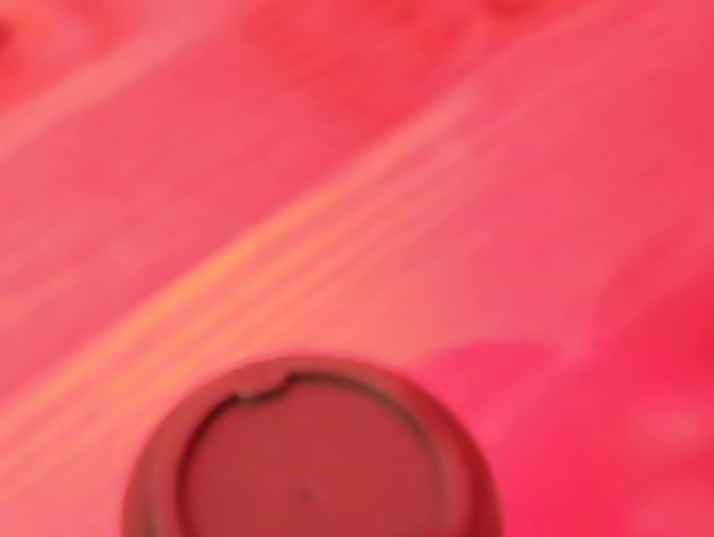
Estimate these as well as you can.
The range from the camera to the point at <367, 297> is 0.17 metres.
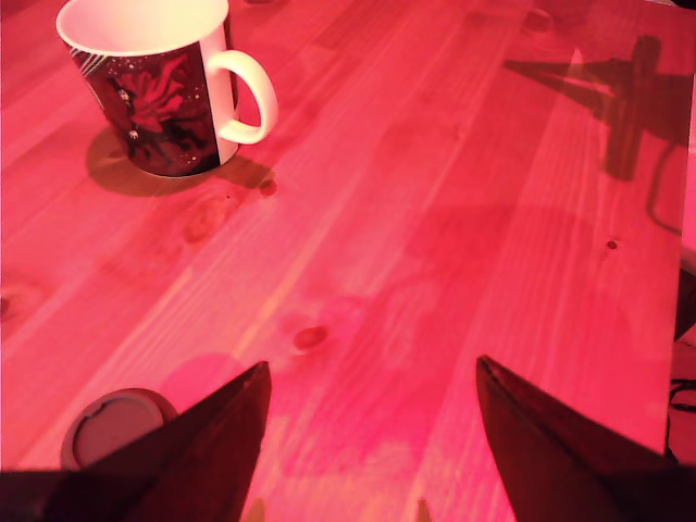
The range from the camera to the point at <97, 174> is 0.28 metres.
